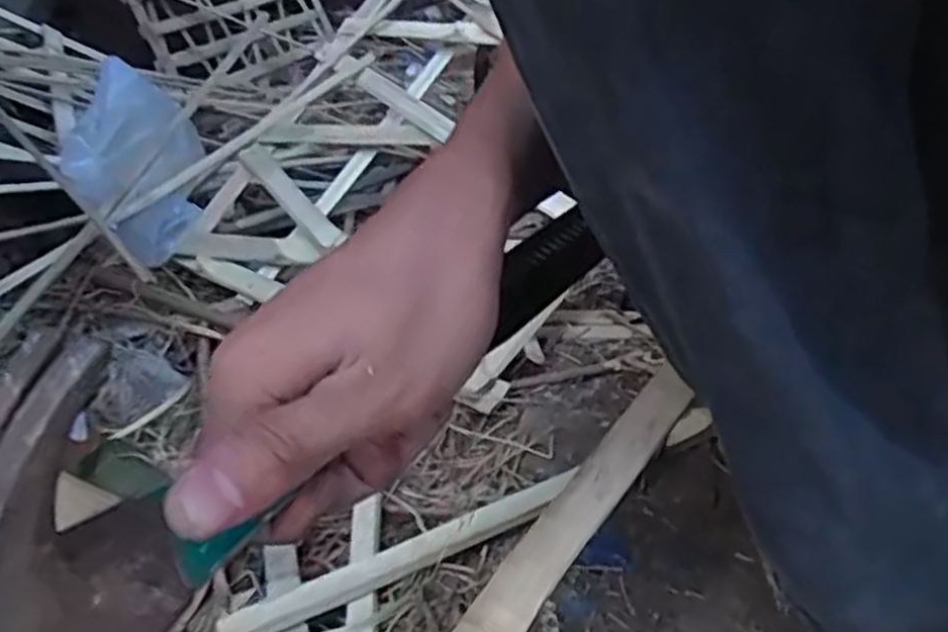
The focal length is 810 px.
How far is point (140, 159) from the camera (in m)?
0.840
